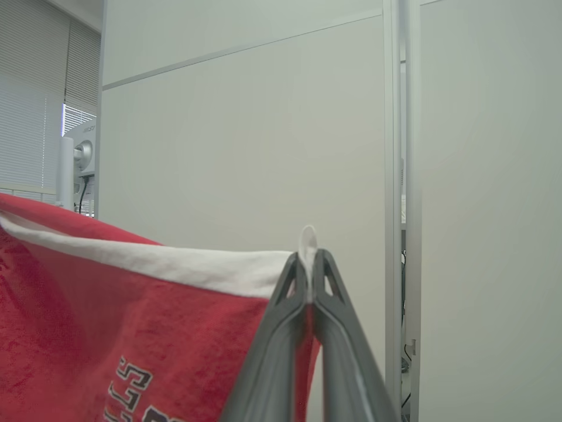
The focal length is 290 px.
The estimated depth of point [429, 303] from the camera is 57.1 cm.
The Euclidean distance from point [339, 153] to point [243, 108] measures 32.0 cm.
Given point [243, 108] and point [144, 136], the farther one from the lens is point [144, 136].
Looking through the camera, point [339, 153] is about 69.9 cm away.
